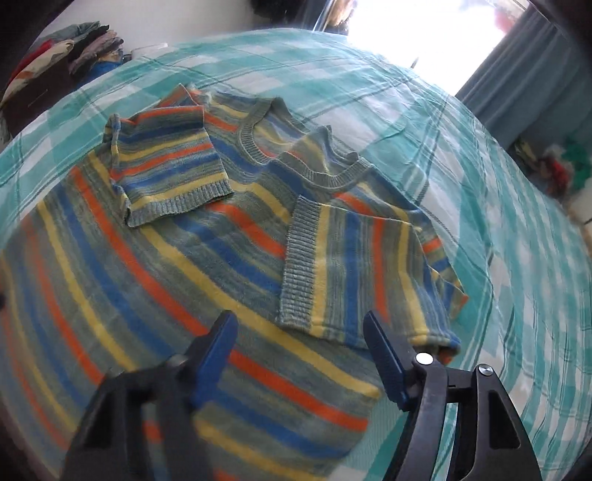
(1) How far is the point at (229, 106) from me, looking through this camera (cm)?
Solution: 23.9
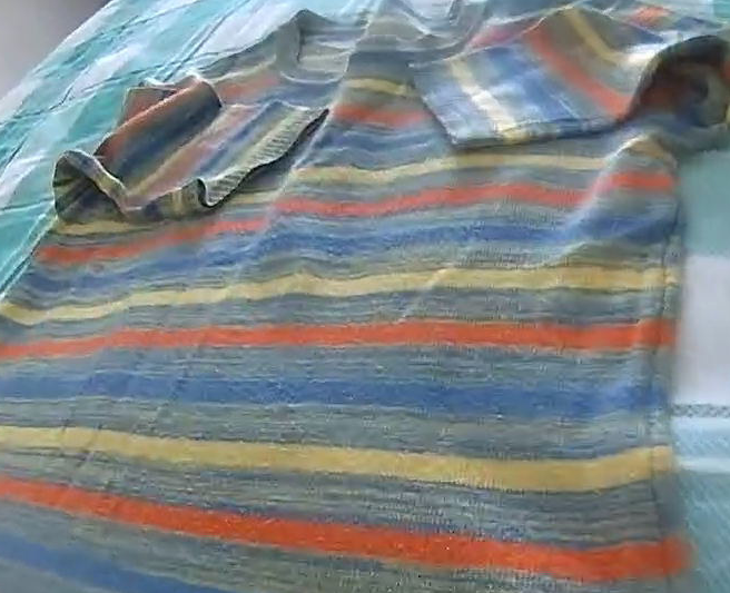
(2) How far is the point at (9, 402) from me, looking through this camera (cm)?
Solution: 29.8
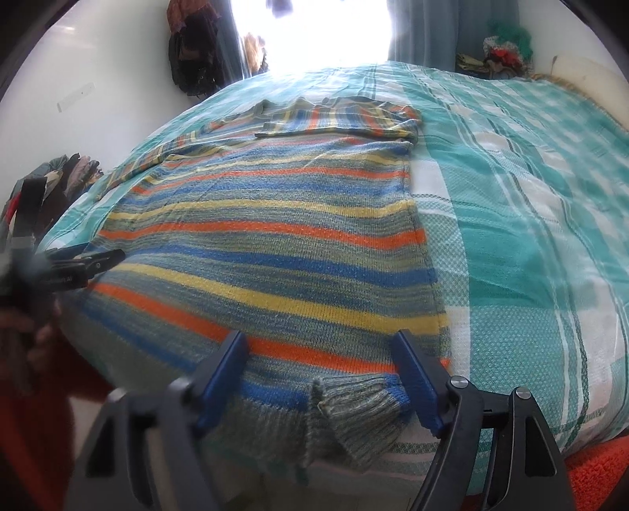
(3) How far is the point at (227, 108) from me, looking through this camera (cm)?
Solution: 51.2
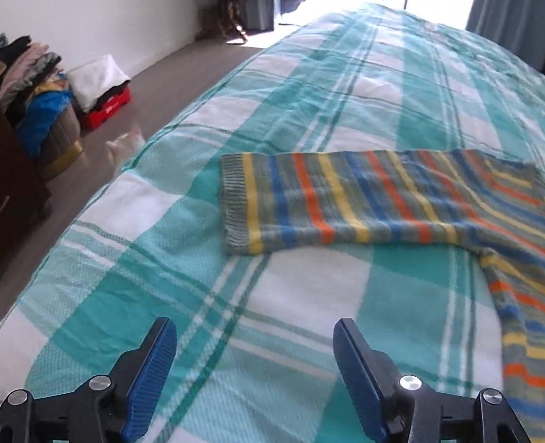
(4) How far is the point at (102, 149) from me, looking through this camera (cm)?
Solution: 108.8
